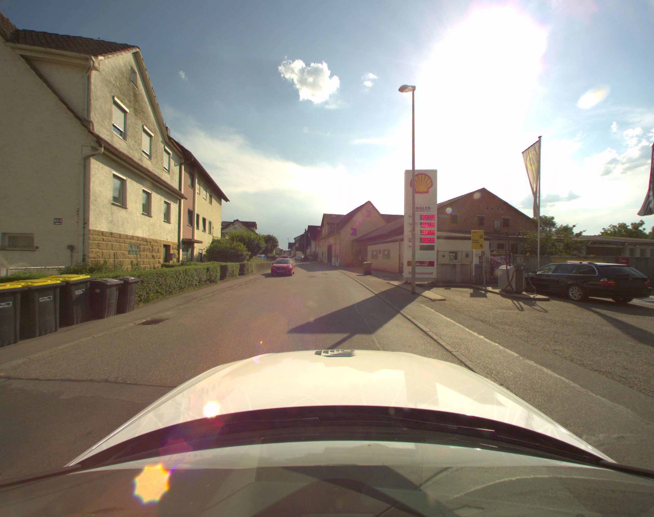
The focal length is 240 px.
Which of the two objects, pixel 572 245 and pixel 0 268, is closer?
pixel 0 268

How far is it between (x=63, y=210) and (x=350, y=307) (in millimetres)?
9632

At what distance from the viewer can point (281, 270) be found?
19.7 meters

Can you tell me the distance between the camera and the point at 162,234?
13008 mm

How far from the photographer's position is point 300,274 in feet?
76.2

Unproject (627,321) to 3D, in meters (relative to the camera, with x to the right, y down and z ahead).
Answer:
(6.82, 1.47, 5.64)

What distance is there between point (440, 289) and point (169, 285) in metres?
11.2

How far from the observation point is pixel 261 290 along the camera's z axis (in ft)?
38.1

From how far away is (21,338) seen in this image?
4.50m

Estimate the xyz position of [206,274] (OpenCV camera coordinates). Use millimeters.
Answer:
(-6113, 833, 11970)

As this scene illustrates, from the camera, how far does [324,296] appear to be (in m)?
9.39

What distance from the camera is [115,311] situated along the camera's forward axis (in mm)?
6223

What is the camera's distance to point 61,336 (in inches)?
191

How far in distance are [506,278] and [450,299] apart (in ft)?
11.8

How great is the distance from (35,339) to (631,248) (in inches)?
1790

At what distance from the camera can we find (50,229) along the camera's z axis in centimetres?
775

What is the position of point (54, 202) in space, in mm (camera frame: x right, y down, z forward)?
(-8803, -1713, 7775)

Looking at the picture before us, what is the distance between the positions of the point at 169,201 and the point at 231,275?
544 centimetres

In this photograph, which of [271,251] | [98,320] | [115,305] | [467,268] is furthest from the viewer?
[271,251]

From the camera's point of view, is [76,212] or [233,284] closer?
[76,212]

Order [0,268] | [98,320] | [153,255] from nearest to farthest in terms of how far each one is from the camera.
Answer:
[98,320], [0,268], [153,255]

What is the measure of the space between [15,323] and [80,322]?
122 cm

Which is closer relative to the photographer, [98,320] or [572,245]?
[98,320]
